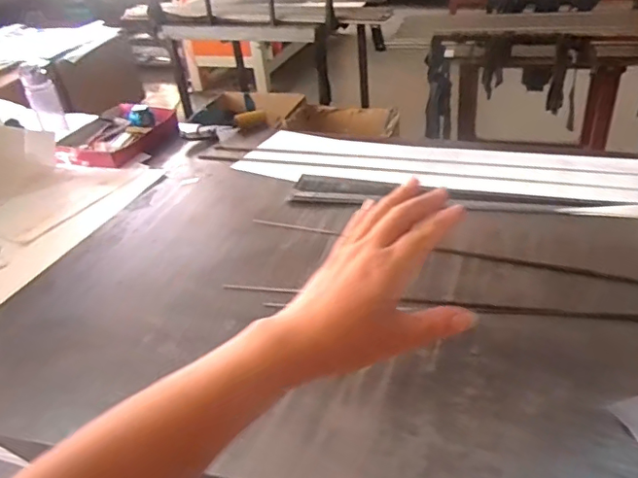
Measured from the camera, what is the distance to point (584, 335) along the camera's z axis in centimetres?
83.7

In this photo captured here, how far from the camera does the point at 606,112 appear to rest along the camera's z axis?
82.97 inches

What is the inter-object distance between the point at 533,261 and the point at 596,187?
0.999 ft

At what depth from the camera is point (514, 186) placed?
4.040 feet

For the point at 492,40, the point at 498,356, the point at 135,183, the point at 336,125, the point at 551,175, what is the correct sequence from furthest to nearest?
the point at 336,125
the point at 492,40
the point at 135,183
the point at 551,175
the point at 498,356

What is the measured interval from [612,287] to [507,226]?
0.752ft

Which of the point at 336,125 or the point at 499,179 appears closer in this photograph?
the point at 499,179

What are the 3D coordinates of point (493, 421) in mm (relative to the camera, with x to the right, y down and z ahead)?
(239, 249, 745)

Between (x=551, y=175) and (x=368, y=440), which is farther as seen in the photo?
(x=551, y=175)

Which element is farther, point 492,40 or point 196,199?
point 492,40

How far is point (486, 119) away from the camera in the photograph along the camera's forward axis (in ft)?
8.52

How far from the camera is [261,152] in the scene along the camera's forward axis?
1.57m

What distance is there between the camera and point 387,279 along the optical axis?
0.37m

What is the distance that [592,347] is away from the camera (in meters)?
0.82

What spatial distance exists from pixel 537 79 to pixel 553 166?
1427 mm

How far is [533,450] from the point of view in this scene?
0.70 meters

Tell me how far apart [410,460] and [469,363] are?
0.18 meters

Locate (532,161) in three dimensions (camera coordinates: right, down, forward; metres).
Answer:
(0.516, -0.187, 1.309)

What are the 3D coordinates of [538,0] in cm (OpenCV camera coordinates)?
(94.1, -102.4, 232.1)

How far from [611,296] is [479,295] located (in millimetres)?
225

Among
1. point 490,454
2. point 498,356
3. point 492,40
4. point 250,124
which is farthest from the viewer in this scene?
point 492,40

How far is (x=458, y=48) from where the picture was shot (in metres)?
2.04

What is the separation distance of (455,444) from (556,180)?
73.5 cm
